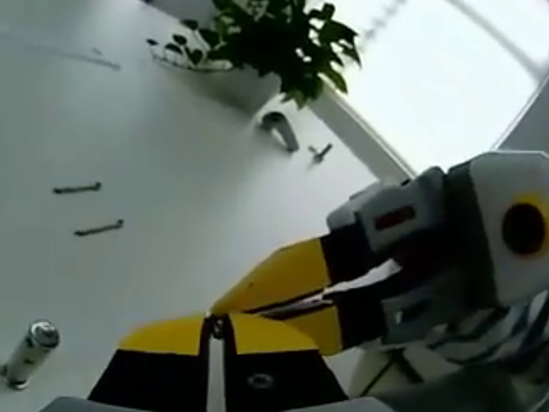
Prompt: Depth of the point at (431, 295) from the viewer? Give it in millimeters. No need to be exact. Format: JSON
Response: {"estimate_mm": 158}

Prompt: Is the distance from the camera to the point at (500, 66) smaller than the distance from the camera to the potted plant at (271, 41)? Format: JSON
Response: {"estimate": false}

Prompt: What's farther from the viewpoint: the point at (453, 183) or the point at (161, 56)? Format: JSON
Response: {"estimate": "point at (161, 56)"}

